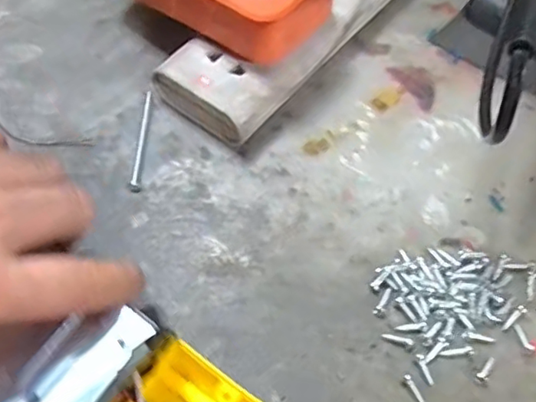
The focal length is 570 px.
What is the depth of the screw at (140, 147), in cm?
30.7
